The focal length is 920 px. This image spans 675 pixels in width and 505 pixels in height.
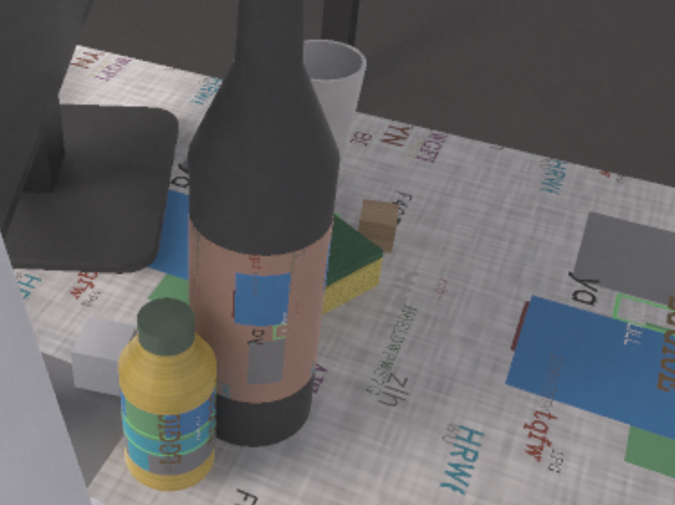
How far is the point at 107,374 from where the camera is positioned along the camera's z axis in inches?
22.01

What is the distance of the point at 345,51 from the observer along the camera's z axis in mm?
723

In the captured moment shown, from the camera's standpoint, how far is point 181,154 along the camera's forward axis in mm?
780

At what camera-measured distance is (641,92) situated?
265.5 cm

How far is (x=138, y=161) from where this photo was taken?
0.749 meters

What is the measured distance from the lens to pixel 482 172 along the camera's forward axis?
0.797m

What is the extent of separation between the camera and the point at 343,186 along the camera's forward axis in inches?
30.10

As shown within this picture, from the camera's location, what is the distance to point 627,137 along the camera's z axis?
2.470m
